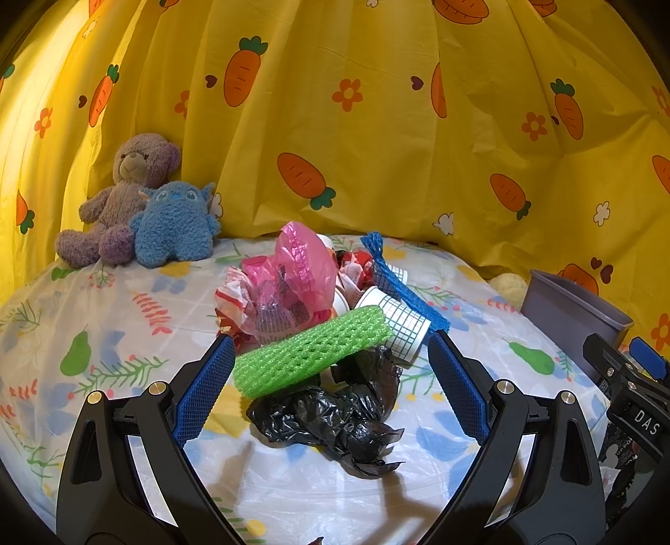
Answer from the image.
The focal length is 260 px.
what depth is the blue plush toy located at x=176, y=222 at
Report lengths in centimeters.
42.3

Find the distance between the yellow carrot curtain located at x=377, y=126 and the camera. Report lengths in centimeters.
47.5

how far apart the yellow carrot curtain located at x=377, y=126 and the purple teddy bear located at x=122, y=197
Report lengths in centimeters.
61.3

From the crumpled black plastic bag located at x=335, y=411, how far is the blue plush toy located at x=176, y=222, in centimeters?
44.4

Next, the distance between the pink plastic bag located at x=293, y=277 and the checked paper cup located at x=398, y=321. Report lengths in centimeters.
13.1

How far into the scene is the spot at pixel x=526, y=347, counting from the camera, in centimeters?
28.2

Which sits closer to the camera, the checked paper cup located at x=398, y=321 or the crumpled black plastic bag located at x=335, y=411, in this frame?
crumpled black plastic bag

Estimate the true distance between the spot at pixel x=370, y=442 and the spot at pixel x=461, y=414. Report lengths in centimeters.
9.8

